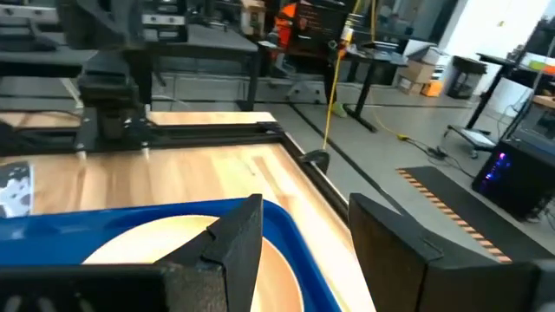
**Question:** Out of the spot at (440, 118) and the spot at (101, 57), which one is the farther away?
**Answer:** The spot at (440, 118).

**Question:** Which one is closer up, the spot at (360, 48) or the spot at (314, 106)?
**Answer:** The spot at (360, 48).

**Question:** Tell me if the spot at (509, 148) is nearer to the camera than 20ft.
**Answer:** Yes.

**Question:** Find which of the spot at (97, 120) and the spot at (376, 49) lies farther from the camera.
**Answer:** The spot at (376, 49).

